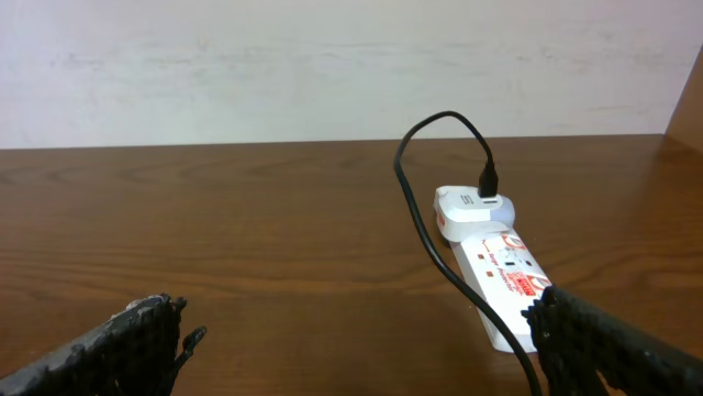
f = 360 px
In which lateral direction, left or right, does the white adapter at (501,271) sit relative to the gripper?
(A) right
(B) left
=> (A) right
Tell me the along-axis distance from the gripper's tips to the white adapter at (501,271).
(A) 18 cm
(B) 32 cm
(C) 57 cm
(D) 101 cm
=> (A) 18 cm
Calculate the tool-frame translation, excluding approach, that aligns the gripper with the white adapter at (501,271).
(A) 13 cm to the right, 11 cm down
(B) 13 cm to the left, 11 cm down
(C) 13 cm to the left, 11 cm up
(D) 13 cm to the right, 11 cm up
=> (A) 13 cm to the right, 11 cm down
